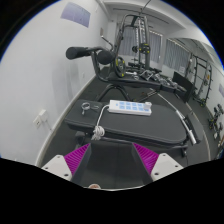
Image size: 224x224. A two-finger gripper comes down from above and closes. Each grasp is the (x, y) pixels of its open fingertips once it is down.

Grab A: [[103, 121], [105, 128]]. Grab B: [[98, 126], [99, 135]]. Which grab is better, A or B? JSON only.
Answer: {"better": "B", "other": "misses"}

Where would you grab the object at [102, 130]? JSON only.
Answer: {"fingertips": [[91, 133], [106, 129]]}

